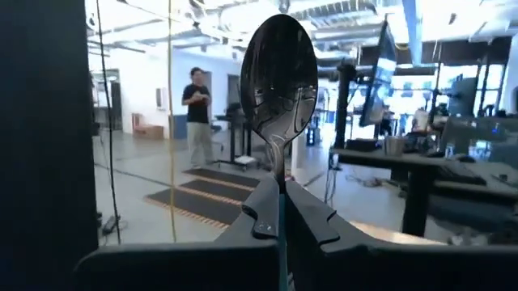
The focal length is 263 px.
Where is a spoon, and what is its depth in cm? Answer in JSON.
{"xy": [278, 89], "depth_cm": 10.5}
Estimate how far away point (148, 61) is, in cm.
520.2
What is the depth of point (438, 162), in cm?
100.7
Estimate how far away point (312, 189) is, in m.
3.32
